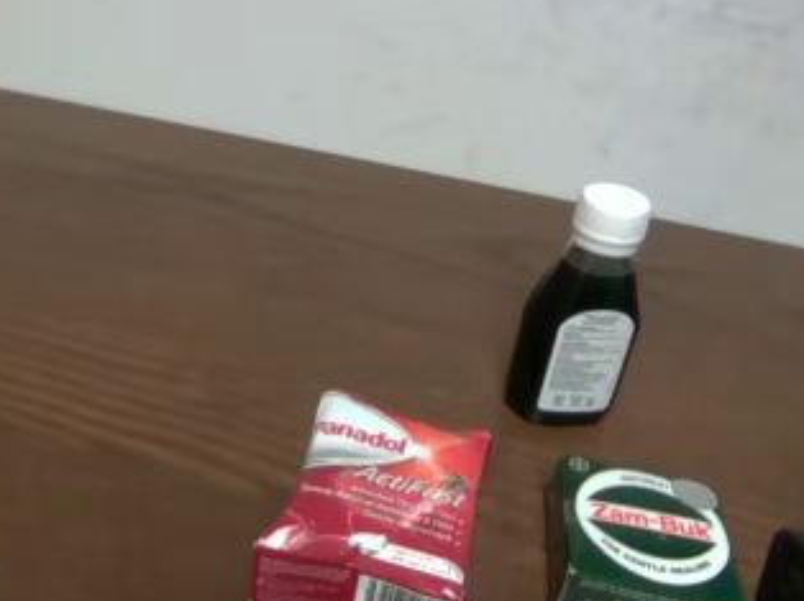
Input: If your backpack had only a little room left, which would be easier to squeeze in: the red Panadol packet at (364, 546) or the white cap at (613, 208)?
Output: the white cap
Input: Would lifting the white cap at (613, 208) straight up in the picture leave it on the left side of the image?
Output: no
Input: Where would you grab the white cap at (613, 208), its left or right side, to pull it in toward the middle of the image?
Output: left
Input: Compared with the right side of the image, does the left side show less or more of the green Zam-Buk box at (641, 561)?
Output: less
Input: Taking max over x of the image's centre point and the green Zam-Buk box at (641, 561), which would be picked, the centre or the object?
Output: the object
